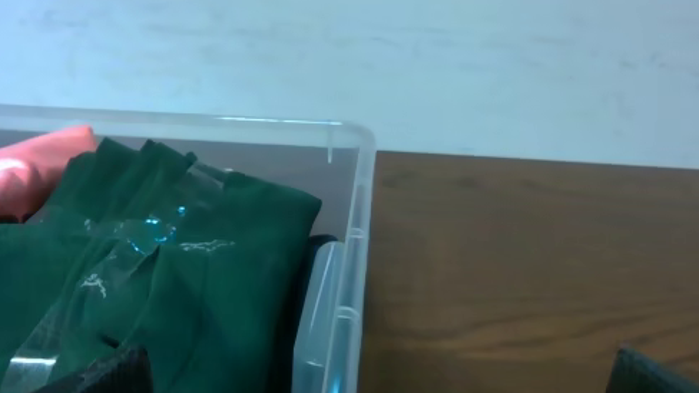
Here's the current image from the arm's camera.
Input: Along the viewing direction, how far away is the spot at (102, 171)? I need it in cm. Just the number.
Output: 23.1
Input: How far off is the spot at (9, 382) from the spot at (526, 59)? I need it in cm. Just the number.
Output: 54.0
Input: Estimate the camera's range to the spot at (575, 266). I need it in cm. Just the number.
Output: 41.2
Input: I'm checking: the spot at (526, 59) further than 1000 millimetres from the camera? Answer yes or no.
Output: No.
